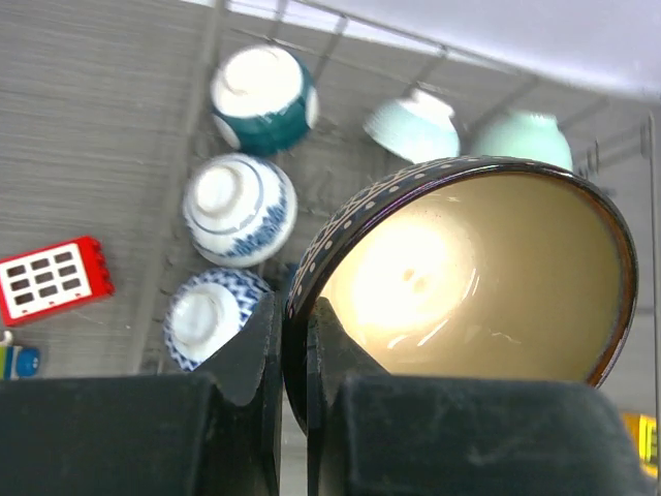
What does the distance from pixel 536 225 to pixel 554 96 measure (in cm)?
66.6

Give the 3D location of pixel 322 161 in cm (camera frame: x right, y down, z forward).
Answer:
(-1.0, -10.8, 56.3)

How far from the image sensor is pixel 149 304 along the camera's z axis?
1.543 ft

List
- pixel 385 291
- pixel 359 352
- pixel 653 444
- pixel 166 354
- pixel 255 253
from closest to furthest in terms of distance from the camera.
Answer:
pixel 359 352 < pixel 385 291 < pixel 255 253 < pixel 166 354 < pixel 653 444

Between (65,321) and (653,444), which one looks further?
(653,444)

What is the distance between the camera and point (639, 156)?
2.420 feet

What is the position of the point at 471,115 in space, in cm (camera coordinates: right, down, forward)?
(20.2, -19.1, 65.8)

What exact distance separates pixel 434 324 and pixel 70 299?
382mm

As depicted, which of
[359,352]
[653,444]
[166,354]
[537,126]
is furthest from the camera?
[653,444]

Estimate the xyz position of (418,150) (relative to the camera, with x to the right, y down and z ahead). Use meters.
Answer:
(0.090, -0.101, 0.467)

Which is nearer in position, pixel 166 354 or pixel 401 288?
pixel 401 288

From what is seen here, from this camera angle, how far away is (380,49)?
0.637 metres

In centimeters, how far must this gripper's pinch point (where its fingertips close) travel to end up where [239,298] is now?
24.8

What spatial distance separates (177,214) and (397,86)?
1.155ft

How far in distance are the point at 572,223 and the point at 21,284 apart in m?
0.460

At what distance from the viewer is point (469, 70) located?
0.676 metres

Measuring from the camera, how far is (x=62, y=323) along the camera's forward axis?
441 mm

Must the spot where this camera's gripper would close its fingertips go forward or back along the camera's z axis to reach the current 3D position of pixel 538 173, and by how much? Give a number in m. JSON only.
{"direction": "back", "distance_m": 0.025}

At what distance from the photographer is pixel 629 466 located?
31mm

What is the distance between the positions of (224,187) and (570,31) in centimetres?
55.8

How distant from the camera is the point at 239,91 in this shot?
42.8 cm

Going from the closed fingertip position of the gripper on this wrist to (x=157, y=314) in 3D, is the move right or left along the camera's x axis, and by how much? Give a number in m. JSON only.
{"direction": "left", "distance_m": 0.175}

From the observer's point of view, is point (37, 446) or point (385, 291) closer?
point (37, 446)

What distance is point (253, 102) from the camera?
1.404ft

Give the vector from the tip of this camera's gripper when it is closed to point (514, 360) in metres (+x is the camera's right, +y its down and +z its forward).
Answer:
(0.082, 0.023, 0.023)

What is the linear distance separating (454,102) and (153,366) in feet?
1.748

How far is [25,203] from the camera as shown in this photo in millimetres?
454
